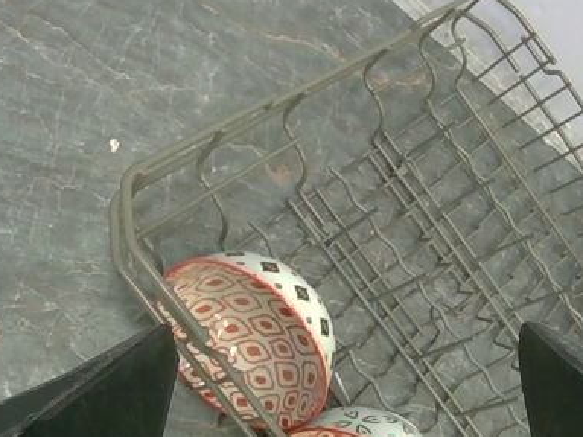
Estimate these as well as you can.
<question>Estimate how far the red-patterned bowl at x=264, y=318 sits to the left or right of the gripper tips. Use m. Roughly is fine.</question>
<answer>left: 0.05</answer>
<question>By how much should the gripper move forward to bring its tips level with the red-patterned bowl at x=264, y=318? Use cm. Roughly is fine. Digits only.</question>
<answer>12</answer>
